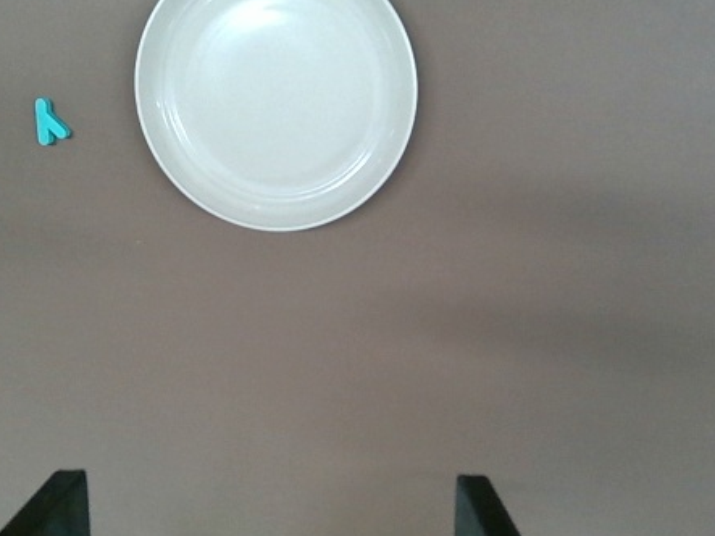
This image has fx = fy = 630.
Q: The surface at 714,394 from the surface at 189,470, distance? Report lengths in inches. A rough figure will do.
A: ~18 inches
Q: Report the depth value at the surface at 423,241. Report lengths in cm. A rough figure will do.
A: ~50 centimeters
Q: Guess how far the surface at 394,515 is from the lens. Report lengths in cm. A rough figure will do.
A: ~60 centimeters
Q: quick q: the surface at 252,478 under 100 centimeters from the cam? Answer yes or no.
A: Yes
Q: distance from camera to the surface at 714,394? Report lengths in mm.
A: ~544 millimeters
